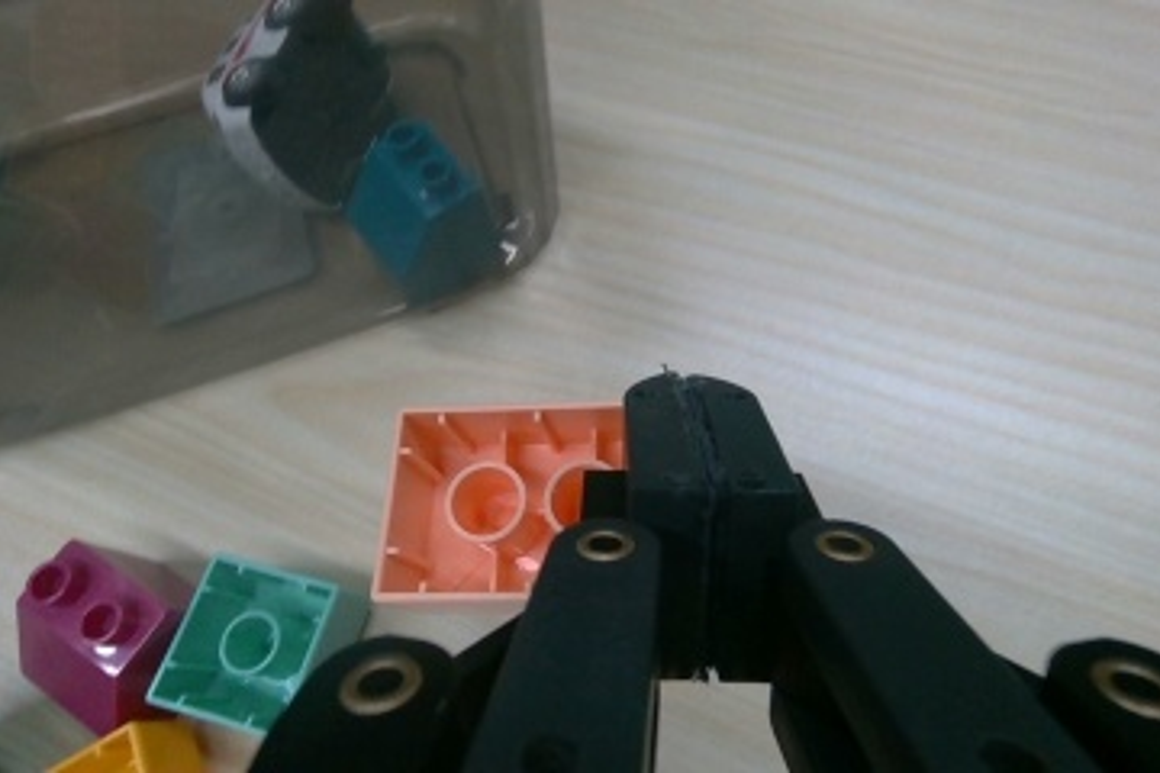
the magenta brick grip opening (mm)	33
